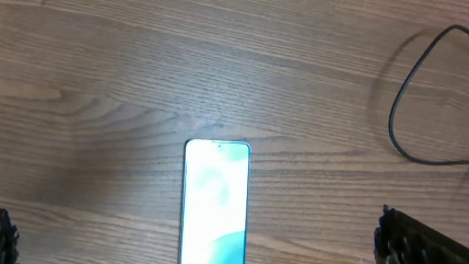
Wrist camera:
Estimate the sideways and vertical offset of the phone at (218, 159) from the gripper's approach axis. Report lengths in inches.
1.4 inches to the right and 6.3 inches down
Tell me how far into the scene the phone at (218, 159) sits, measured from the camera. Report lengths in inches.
Approx. 15.9 inches
